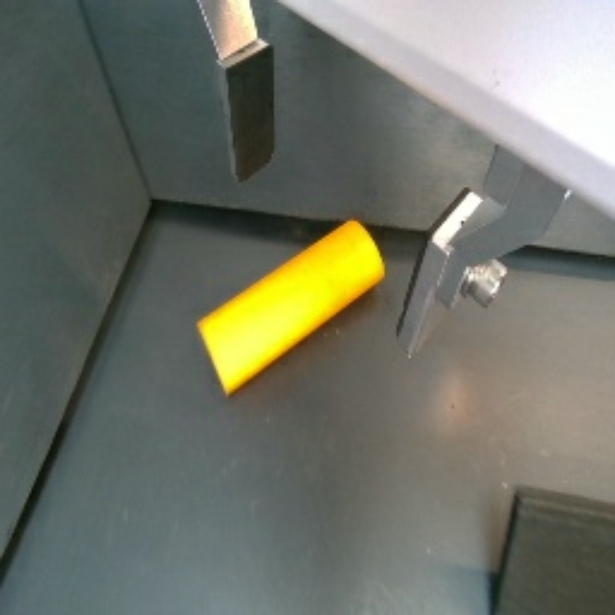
Tell me which of the spot at pixel [32, 166] and the spot at pixel [27, 462] is more distant from the lens.
Answer: the spot at pixel [32, 166]
How much extra distance from the camera does the spot at pixel [92, 142] have compared with the spot at pixel [39, 387]? Round it. Say it as you would aloud.
Answer: four centimetres
Let me know the depth of the spot at pixel [392, 337]. Round it. Say it as you would aloud.
Answer: twenty-one centimetres
Find the distance between the spot at pixel [284, 49] and the camera. Round it. Say it as you would aloud.
Answer: twenty-two centimetres
What's the range from the camera to the spot at pixel [426, 202]? Round it. Say it as you would aloud.
Answer: twenty-two centimetres
